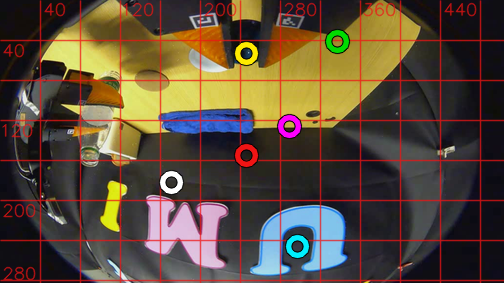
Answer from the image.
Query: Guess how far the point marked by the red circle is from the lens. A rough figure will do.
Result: 58 centimetres
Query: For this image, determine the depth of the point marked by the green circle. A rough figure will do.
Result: 20 centimetres
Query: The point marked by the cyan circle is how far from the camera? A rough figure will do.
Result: 38 centimetres
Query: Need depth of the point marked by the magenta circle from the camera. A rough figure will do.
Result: 65 centimetres
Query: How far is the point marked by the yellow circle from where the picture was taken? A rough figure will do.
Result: 12 centimetres
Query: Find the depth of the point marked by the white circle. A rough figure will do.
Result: 54 centimetres
